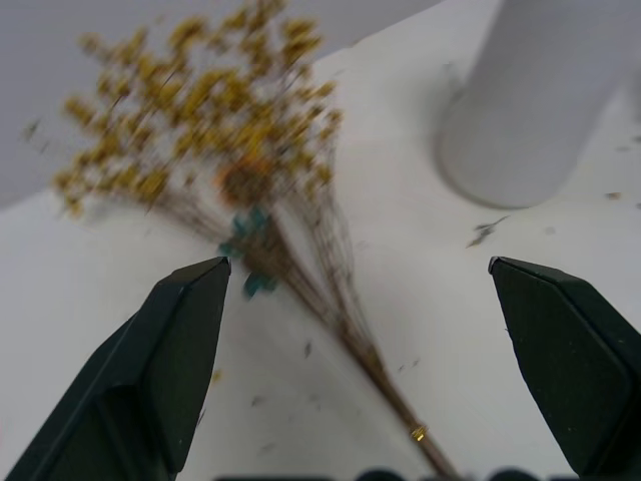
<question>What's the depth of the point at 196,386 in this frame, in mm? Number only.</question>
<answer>77</answer>
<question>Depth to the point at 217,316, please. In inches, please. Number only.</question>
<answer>3.7</answer>
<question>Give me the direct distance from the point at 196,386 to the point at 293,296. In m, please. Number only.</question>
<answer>0.138</answer>
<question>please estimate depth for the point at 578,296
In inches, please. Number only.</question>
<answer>2.9</answer>
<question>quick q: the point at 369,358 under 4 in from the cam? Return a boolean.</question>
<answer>false</answer>
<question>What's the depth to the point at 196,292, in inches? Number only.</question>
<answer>3.1</answer>
